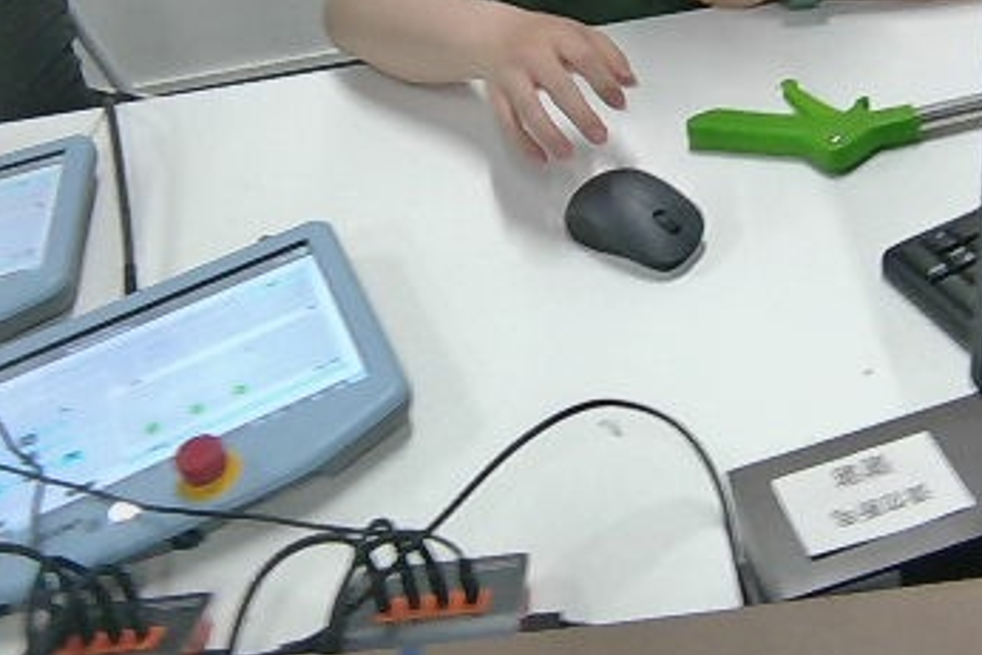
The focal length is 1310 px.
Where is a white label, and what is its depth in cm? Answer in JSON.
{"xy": [884, 491], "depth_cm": 60.5}
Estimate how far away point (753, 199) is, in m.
0.91
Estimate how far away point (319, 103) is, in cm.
112.4
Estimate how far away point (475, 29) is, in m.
1.00
